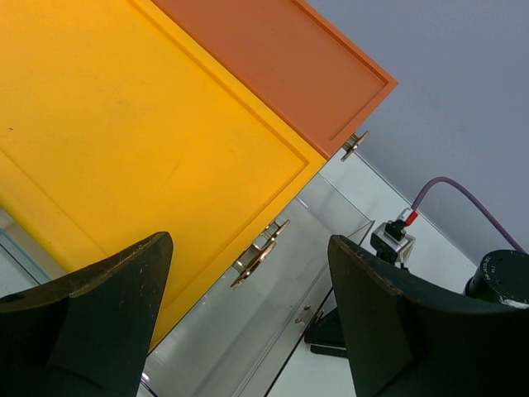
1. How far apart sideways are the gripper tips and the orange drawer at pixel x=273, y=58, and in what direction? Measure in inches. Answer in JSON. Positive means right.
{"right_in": 0.6}
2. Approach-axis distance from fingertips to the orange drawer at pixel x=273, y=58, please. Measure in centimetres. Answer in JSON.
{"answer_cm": 18.4}
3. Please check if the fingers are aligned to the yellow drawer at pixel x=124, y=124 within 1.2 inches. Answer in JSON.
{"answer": false}
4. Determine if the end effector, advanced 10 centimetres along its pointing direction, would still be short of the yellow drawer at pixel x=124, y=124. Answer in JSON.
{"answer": false}
